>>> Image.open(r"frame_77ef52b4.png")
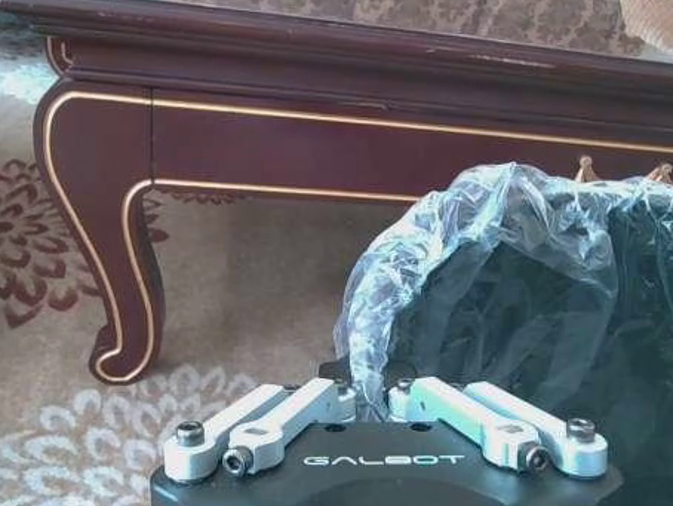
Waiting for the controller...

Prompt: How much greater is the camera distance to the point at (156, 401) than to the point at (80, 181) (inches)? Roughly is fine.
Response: 6 in

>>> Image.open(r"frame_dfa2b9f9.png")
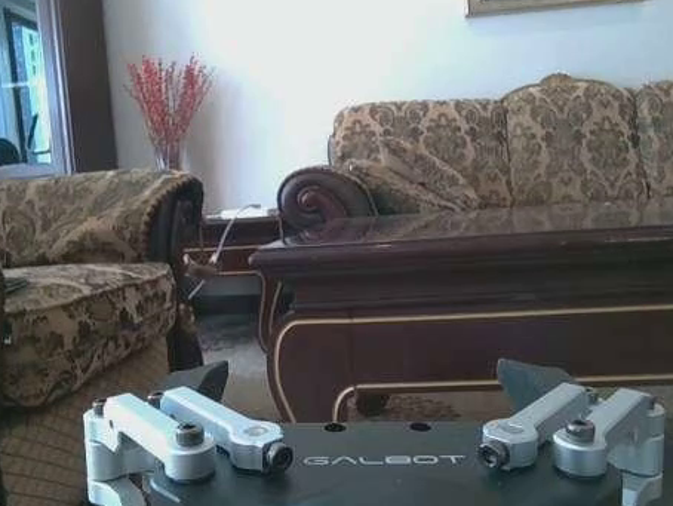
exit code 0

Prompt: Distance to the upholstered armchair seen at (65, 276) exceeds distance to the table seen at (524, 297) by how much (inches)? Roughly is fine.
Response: 12 in

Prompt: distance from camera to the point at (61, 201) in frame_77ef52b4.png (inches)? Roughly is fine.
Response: 25 in

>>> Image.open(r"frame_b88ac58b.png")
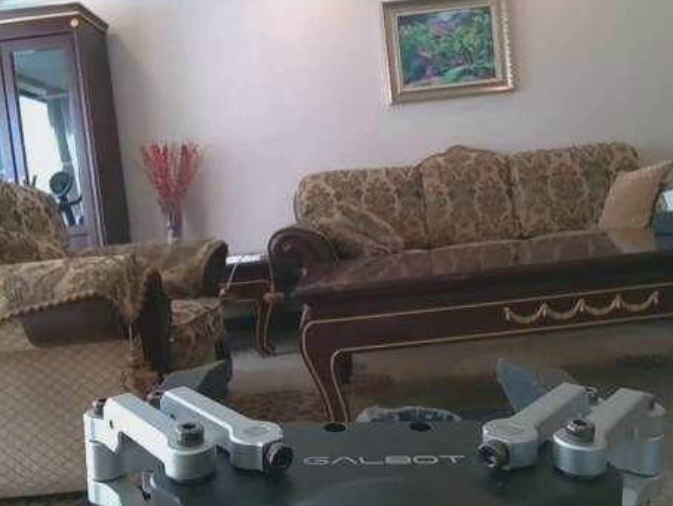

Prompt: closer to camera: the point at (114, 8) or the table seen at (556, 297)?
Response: the table seen at (556, 297)

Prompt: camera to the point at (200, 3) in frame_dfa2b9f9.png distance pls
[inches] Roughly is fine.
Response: 109 in

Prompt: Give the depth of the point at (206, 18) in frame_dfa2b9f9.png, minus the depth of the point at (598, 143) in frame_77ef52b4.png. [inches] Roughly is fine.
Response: 83 in

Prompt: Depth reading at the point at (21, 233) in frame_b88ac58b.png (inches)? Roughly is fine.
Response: 78 in

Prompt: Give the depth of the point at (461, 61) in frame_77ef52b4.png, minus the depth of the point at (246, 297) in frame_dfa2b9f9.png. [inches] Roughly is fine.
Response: -91 in

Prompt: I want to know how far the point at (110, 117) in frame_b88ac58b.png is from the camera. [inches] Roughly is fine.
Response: 141 in

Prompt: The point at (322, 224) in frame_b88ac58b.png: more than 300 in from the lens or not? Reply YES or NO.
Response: NO

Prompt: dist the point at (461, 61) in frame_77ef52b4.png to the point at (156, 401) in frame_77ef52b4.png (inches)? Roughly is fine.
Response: 22 in

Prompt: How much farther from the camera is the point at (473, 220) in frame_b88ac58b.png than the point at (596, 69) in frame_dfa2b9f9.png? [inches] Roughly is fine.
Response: 30 in

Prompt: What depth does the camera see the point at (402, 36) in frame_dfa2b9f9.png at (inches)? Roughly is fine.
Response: 106 in

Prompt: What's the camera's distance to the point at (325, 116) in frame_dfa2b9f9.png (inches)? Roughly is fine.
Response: 109 in

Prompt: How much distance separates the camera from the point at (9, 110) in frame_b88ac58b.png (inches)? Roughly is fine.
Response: 130 in

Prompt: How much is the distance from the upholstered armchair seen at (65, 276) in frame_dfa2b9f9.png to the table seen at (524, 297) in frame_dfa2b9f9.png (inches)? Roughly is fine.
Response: 31 in

